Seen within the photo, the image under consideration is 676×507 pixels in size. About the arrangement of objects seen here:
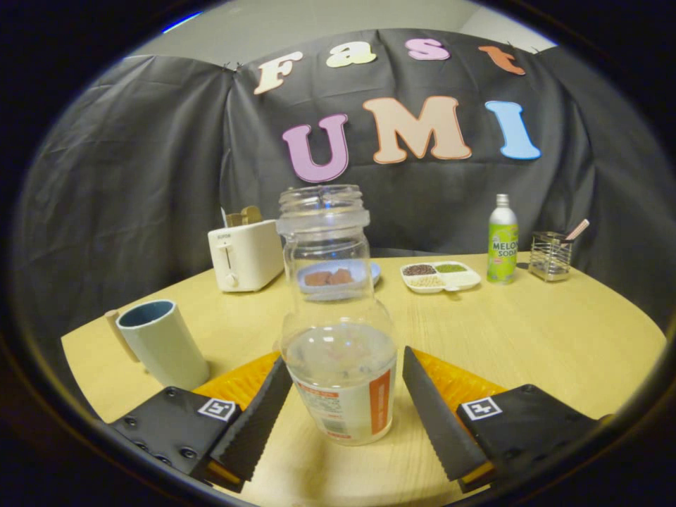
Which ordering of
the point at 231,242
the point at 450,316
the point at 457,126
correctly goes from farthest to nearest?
the point at 457,126 → the point at 231,242 → the point at 450,316

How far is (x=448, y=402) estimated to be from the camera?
0.072 meters

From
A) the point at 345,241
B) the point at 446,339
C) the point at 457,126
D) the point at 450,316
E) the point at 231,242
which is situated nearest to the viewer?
the point at 345,241

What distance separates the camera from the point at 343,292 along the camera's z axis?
0.319ft

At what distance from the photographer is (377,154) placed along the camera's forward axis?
0.735m

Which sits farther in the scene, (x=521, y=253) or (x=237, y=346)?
(x=521, y=253)

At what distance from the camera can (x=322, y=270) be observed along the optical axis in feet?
0.311

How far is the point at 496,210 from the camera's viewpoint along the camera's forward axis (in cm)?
34.5

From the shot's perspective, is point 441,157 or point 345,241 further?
point 441,157

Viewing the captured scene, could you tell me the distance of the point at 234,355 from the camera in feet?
0.832

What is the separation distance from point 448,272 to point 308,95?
38.59 inches

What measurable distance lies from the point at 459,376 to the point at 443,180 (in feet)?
2.409

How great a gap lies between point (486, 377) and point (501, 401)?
14.7 cm

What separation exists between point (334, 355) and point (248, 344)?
0.244 meters

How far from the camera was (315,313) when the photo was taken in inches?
3.94

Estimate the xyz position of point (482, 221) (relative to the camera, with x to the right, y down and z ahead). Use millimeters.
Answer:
(471, -127, 650)

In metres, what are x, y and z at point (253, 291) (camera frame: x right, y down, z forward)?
(-0.191, 0.097, 0.492)

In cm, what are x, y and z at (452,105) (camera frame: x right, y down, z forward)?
(38.7, -61.2, 58.0)

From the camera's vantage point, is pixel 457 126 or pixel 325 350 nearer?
pixel 325 350

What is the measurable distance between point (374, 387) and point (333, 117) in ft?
3.136

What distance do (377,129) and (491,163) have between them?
42.0 cm

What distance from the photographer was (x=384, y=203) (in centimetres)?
77.5

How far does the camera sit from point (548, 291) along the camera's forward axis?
283 mm
